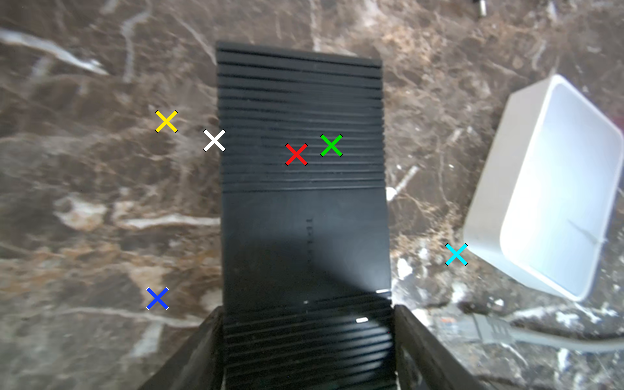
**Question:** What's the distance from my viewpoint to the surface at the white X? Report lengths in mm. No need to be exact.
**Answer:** About 101 mm.

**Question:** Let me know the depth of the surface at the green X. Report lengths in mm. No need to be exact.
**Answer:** Its depth is about 86 mm.

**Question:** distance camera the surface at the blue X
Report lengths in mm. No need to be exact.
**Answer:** Estimated at 93 mm.

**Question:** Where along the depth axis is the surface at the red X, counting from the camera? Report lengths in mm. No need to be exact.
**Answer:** I'd say 82 mm.

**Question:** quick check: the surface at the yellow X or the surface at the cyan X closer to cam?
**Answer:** The surface at the yellow X is closer to the camera.

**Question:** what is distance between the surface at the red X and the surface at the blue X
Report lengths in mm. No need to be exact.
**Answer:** About 82 mm, straight-line.

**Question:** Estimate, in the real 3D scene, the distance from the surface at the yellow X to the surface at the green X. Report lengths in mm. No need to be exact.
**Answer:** About 73 mm apart.

